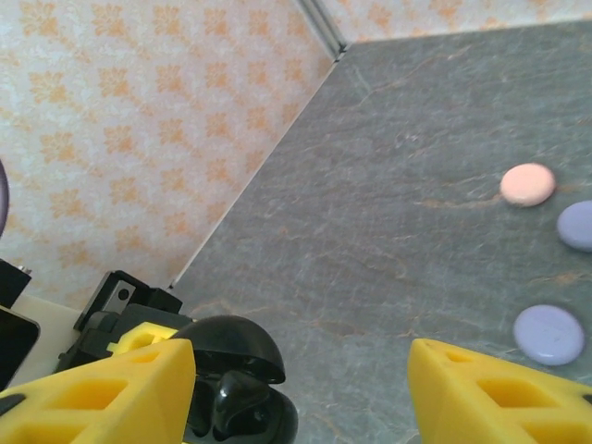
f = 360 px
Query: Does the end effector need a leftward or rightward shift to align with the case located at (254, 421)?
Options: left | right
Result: left
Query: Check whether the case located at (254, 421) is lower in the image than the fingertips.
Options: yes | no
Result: yes
